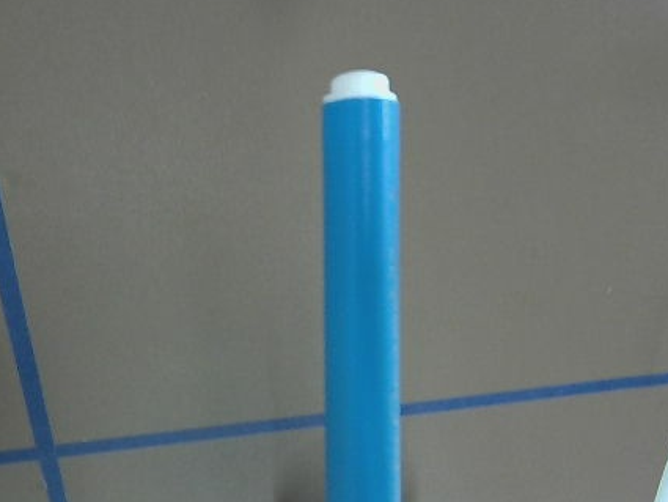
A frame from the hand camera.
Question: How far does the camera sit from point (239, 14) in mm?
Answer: It's roughly 317mm from the lens.

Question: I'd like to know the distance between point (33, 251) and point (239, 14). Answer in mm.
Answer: About 152mm apart.

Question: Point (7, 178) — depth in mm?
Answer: Somewhere near 329mm.

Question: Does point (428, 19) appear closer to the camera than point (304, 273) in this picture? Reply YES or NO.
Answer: YES

